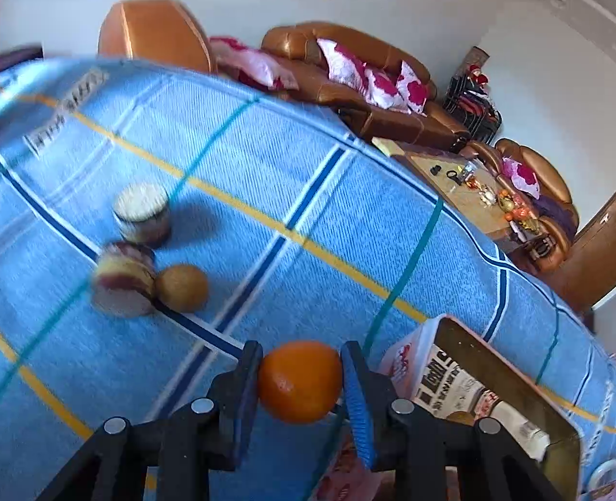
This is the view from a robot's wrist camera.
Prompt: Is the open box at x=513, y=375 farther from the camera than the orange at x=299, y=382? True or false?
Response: true

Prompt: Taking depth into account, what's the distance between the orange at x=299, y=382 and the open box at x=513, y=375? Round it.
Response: roughly 15 centimetres

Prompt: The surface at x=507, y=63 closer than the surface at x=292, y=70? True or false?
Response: false

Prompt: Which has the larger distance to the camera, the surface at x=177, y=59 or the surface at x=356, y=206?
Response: the surface at x=177, y=59

